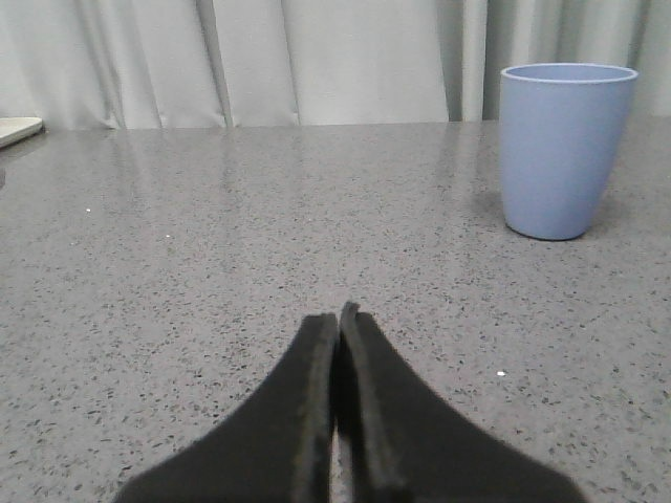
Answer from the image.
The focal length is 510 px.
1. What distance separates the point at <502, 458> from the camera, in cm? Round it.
Around 6 cm.
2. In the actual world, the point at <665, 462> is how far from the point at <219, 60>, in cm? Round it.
Around 61 cm.
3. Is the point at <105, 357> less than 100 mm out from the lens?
No.
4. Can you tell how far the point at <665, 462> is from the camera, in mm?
Around 182 mm.
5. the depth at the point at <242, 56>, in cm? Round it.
Around 64 cm.
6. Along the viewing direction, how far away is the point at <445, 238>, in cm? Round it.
Around 35 cm.
